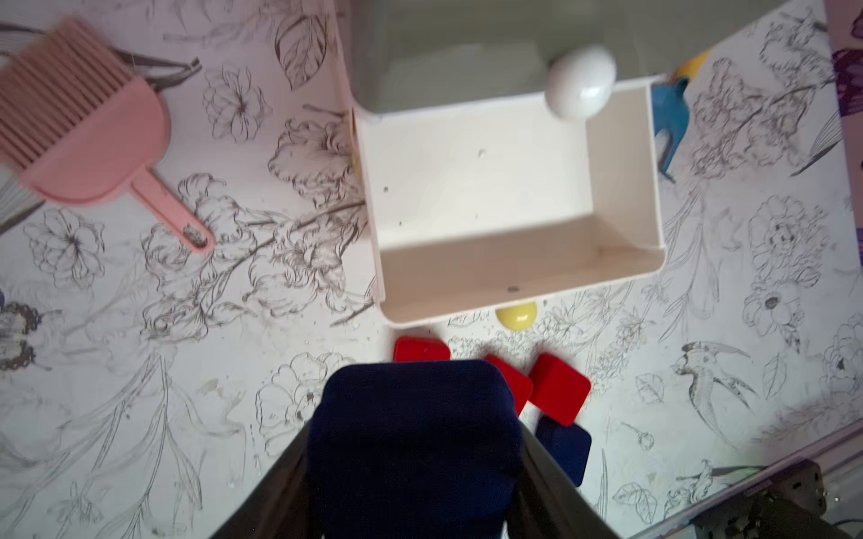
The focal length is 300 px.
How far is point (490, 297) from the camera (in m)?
0.203
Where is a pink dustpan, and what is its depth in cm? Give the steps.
Pixel: (85, 122)
Endpoints: (66, 204), (162, 101)
Size in pixels = √((162 − 66)² + (204 − 101)²) = 141 px
True size ≈ 11.0 cm
Distance from the camera = focal length × true size ÷ size in pixels = 300 × 11.0 ÷ 141 = 23.4 cm
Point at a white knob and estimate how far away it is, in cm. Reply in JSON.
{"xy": [582, 75], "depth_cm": 12.6}
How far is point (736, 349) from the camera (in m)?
0.381
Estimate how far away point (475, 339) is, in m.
0.316
